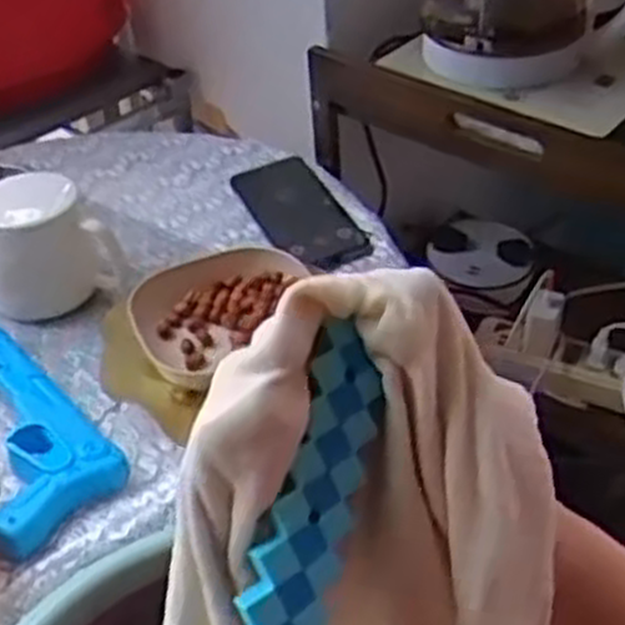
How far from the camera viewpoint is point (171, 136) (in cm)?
101.2

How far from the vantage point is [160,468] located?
2.193 ft

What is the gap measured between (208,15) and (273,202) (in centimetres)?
56.3

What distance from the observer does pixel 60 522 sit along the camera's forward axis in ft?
2.063

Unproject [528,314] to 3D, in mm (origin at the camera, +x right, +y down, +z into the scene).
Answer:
(207, 2, 923)

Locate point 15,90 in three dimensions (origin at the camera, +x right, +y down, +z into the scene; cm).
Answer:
(-38.1, -28.5, 123.3)

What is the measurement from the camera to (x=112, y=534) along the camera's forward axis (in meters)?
0.620

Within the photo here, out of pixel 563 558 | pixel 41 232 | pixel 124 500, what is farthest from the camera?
pixel 41 232

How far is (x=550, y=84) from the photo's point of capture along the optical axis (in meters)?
0.818

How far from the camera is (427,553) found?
0.336 m

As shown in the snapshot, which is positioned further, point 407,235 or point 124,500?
point 407,235

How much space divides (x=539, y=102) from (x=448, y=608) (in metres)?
0.551

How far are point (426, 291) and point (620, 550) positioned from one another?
0.144m

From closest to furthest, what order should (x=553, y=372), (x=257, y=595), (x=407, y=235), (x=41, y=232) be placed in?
1. (x=257, y=595)
2. (x=41, y=232)
3. (x=553, y=372)
4. (x=407, y=235)

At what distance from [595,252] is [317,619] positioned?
0.867m

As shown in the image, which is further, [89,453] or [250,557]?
[89,453]

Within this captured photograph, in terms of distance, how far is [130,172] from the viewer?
3.189ft

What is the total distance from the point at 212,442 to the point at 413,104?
1.856 ft

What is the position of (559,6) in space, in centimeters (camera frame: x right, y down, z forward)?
(23.2, -28.6, 87.9)

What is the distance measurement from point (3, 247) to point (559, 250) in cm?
61.0

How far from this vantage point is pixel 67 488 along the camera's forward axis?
0.631 m

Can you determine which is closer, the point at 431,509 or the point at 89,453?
the point at 431,509

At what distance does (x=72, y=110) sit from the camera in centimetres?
125.1
